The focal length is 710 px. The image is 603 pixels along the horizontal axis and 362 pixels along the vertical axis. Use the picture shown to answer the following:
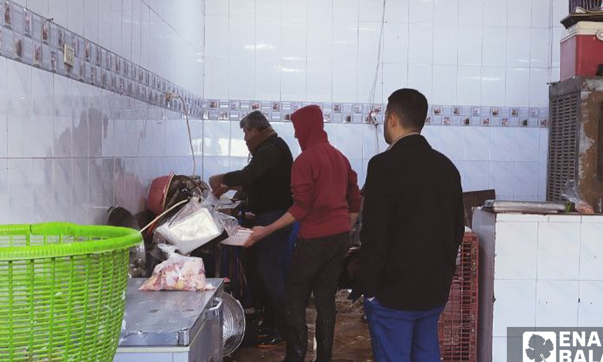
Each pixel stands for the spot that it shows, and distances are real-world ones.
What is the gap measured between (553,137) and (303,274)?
2.05 meters

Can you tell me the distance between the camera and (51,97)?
10.0ft

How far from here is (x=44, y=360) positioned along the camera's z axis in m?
1.19

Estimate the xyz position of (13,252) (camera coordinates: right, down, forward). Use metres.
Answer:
(-0.45, 0.11, 1.12)

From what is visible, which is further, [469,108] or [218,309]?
[469,108]

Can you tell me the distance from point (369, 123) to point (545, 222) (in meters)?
3.36

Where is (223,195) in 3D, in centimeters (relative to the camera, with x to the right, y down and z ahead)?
(-71, 14, 655)

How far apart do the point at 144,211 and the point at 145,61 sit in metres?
1.00

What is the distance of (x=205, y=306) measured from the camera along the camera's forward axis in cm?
260

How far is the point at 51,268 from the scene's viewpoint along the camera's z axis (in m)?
1.16

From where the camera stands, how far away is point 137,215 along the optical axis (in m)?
4.54

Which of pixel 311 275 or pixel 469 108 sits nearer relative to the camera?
pixel 311 275

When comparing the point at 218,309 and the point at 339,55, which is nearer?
the point at 218,309

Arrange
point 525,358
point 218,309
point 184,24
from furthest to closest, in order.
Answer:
point 184,24 > point 525,358 > point 218,309

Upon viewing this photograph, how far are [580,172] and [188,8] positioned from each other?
371 centimetres

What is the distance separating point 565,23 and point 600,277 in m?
1.76

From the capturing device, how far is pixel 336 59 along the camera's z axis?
737cm

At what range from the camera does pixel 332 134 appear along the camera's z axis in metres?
7.40

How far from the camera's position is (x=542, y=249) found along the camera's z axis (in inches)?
166

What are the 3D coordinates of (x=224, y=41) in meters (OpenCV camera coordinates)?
(-0.78, -1.43, 7.37)

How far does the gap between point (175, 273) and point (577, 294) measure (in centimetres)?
257

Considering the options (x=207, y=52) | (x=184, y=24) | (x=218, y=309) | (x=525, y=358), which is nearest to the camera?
(x=218, y=309)

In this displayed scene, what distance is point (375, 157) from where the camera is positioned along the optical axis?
306 centimetres
